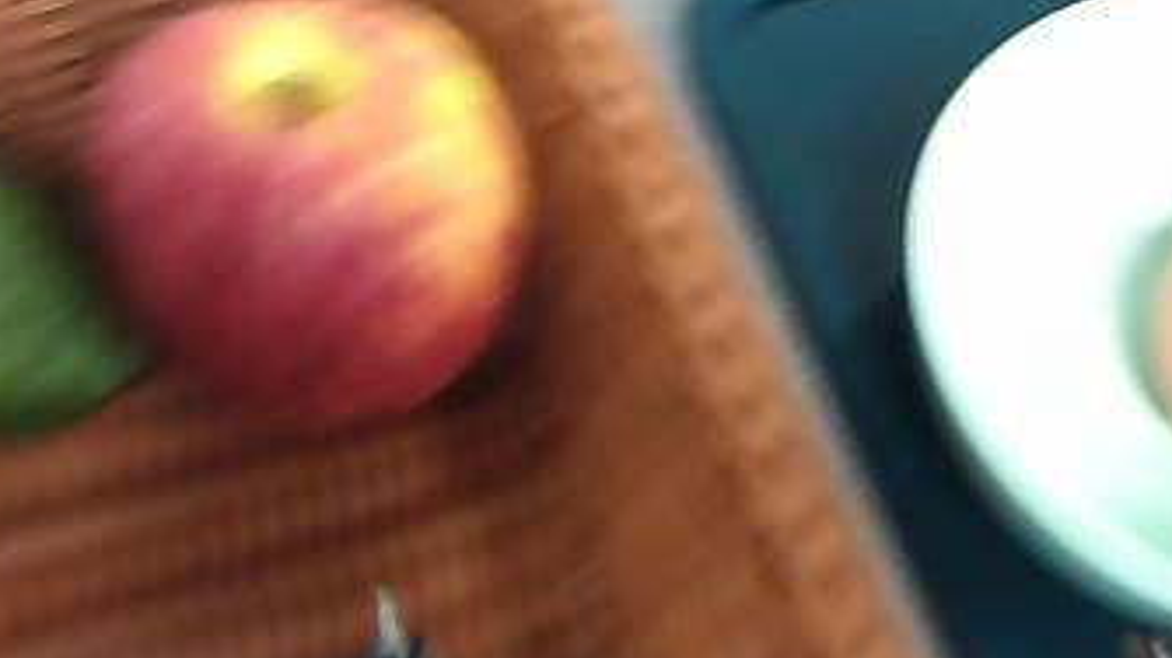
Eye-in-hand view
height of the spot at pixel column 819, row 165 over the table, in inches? 0.0
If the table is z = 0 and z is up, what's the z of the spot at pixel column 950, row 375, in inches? 2.4
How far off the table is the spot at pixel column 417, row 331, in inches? 2.3
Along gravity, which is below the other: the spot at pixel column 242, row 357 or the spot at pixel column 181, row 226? spot at pixel column 242, row 357
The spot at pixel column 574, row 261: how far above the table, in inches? 1.7
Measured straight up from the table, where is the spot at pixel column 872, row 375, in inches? 0.0
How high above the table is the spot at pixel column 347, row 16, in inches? 3.0
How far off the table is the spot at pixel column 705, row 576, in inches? 1.8
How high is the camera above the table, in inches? 12.3
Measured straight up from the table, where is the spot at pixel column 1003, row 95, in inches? 2.1
